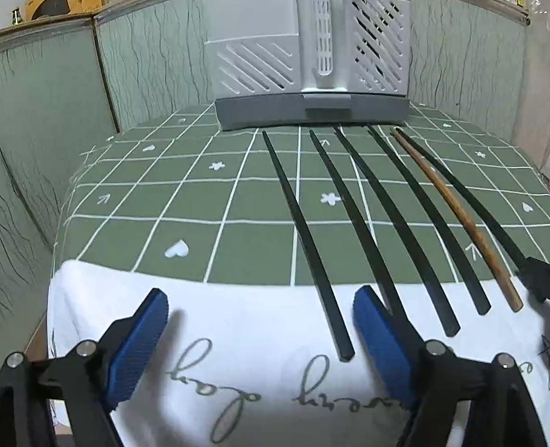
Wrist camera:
Question: Quick one: depth of pixel (80, 98)?
Answer: The depth is 60.0 centimetres.

Question: So how far away from us is pixel (482, 168) in this picture?
Answer: It's about 22.6 centimetres away.

Question: quick check: pixel (388, 188) or pixel (326, 322) closer to cam?
Answer: Pixel (326, 322).

Question: how far away is pixel (326, 322) from pixel (491, 162)
Answer: About 27.8 centimetres, straight-line.

Question: What distance separates pixel (482, 168) from pixel (122, 173)?
Answer: Looks like 37.6 centimetres.

